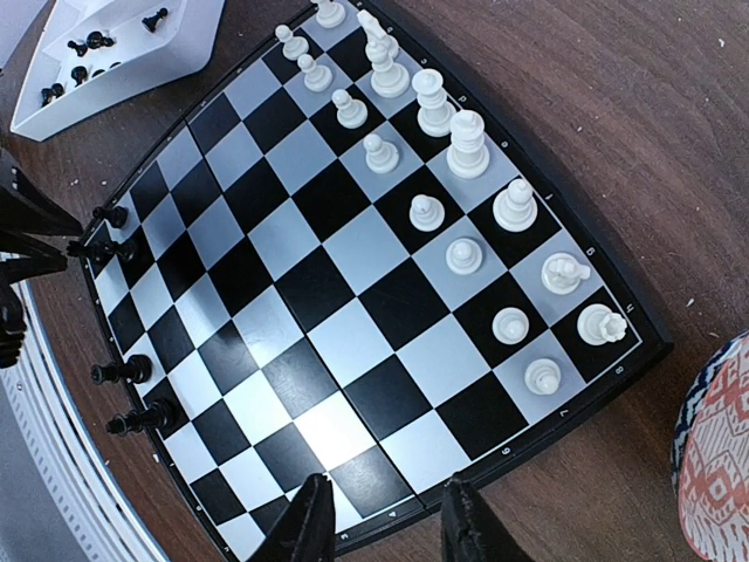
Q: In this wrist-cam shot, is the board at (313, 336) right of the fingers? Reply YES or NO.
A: NO
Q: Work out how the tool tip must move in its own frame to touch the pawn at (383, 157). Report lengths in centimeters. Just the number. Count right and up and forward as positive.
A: [-0.1, +6.7, +12.3]
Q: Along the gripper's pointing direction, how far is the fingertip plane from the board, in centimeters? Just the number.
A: 10.0
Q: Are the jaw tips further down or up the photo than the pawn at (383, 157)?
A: down
